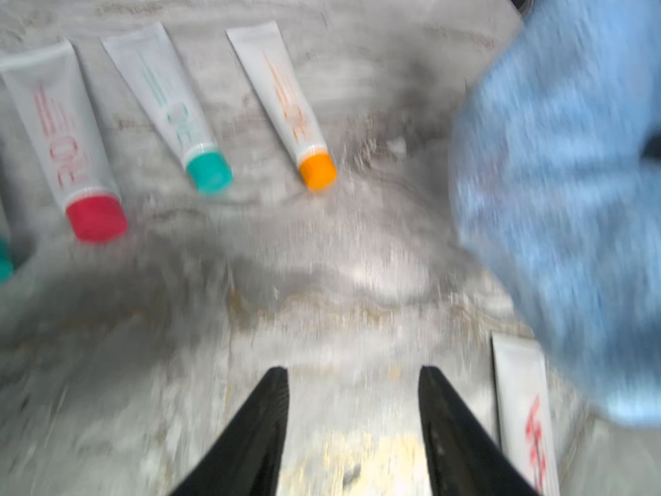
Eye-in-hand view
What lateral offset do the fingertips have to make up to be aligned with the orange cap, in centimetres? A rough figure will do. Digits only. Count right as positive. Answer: -3
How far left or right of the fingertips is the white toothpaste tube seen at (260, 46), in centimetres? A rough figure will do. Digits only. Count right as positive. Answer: -10
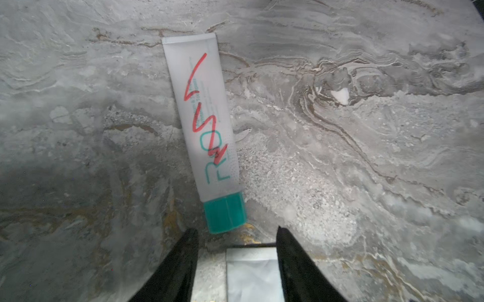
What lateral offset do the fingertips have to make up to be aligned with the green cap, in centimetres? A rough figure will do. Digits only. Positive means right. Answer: -1
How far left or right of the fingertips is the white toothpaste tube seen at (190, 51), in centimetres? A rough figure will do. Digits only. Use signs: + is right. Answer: -5
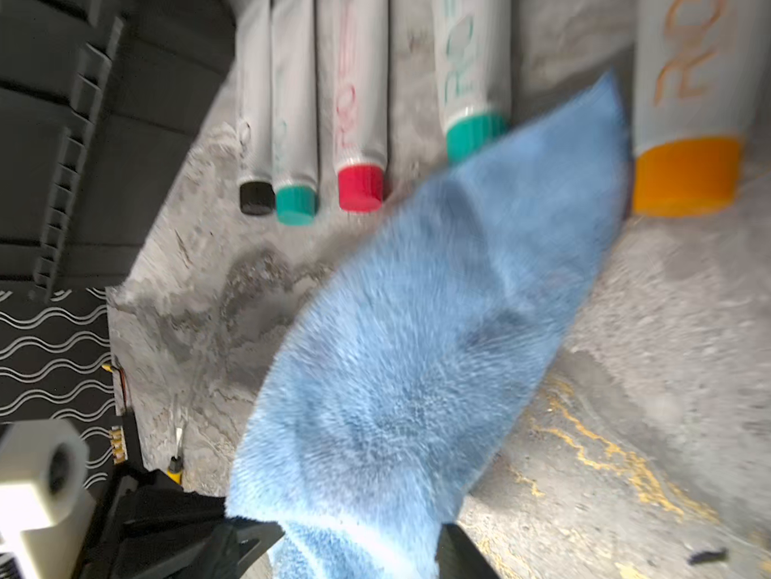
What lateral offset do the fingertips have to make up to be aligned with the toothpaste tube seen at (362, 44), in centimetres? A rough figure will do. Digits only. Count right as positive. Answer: 1
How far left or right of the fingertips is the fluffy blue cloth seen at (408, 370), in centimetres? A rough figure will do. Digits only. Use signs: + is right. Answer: 3
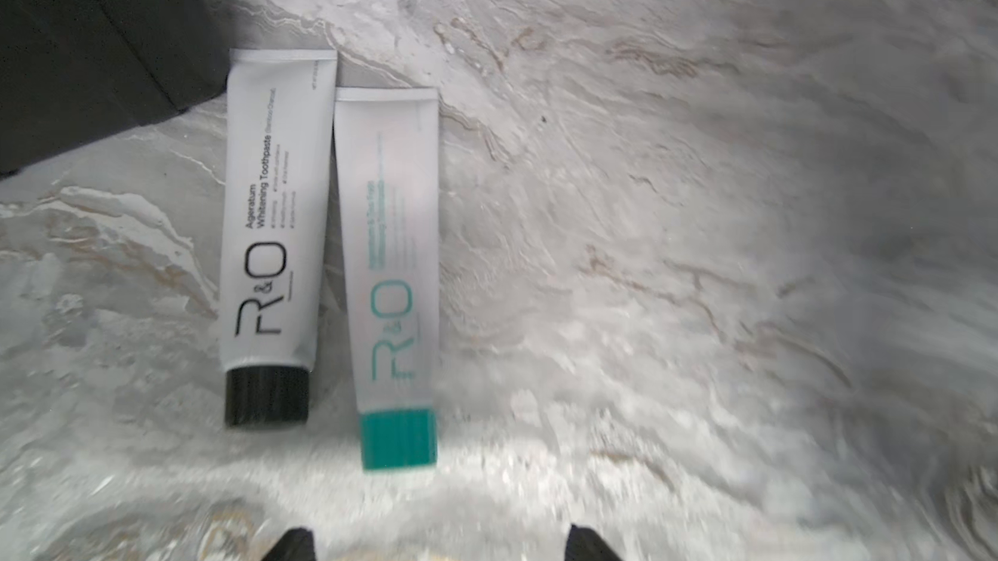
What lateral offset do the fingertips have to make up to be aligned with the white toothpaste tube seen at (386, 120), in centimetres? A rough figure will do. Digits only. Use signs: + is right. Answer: -3
